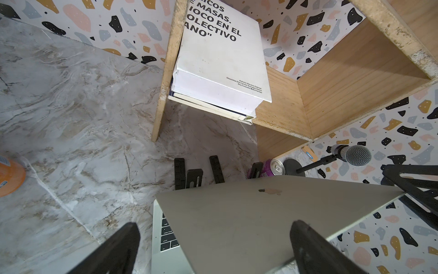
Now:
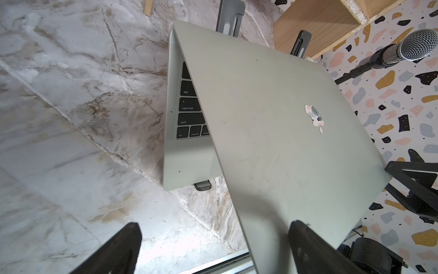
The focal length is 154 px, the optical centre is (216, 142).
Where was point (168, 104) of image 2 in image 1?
[154, 232]
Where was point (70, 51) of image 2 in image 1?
[99, 181]
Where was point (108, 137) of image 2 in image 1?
hidden
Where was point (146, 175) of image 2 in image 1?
[139, 273]
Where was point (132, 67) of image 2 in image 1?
[139, 182]
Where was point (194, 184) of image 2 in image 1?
out of view
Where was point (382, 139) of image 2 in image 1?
[373, 214]
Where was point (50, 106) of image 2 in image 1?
[80, 225]
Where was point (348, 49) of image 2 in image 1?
hidden
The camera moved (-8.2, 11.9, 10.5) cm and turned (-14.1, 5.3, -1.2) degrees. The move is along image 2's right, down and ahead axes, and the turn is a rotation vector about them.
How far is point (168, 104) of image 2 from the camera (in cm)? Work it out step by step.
Match in image 1: (154, 232)
Lens distortion: small, but non-square pixels can throw off triangulation
Depth ≈ 18.0 cm
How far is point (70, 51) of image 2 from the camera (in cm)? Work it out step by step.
Match in image 1: (99, 181)
Lens distortion: small, but non-square pixels can throw off triangulation
Depth ≈ 22.7 cm
